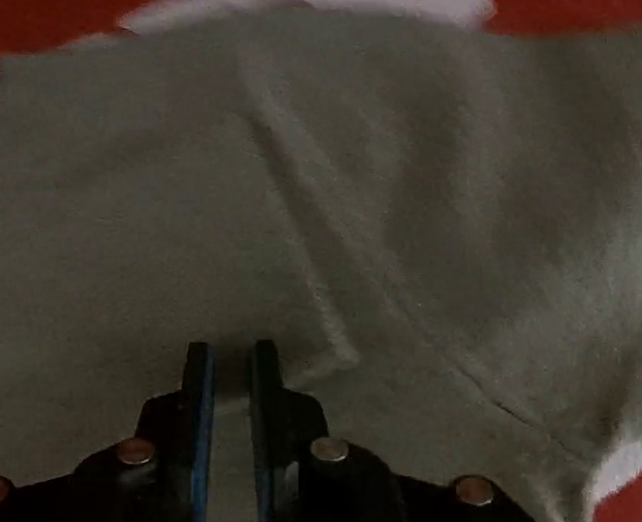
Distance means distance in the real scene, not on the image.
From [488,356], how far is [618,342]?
0.046 m

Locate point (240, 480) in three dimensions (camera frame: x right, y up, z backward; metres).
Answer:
(-0.021, -0.063, -0.125)

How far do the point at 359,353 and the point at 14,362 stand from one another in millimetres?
116

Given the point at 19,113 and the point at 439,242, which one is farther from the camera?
the point at 19,113

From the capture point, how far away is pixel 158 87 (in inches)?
6.48

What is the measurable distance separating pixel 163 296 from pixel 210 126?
61mm

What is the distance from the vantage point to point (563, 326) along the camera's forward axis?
13.0cm

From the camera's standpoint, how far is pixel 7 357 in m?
0.139

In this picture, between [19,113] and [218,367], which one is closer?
[218,367]

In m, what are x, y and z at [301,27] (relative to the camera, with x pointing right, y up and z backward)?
(-0.005, 0.088, -0.167)

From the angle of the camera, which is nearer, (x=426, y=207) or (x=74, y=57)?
(x=426, y=207)

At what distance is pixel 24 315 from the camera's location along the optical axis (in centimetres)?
14.2

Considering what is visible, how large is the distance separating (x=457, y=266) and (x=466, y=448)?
0.168 feet

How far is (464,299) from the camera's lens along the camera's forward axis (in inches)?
5.22

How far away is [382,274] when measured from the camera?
137 mm

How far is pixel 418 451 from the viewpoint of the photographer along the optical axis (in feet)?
0.401

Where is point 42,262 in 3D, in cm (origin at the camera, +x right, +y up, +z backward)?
(-9.6, -0.1, -14.7)

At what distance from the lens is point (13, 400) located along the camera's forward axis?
0.135m

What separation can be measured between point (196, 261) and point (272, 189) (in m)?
0.033

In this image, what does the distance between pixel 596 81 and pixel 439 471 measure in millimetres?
138

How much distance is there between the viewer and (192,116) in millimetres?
161
